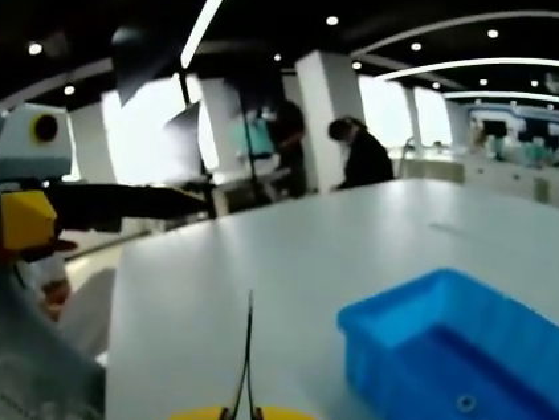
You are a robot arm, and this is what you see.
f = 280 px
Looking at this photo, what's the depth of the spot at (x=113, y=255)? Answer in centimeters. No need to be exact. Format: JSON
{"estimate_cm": 318}
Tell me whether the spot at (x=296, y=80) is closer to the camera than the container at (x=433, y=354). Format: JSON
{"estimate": false}
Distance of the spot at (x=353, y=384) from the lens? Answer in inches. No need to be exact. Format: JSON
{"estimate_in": 6}
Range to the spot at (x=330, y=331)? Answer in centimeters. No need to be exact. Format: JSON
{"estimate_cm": 23}
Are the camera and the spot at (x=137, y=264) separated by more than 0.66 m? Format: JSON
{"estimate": false}
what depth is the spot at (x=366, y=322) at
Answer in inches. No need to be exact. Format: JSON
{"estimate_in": 7}
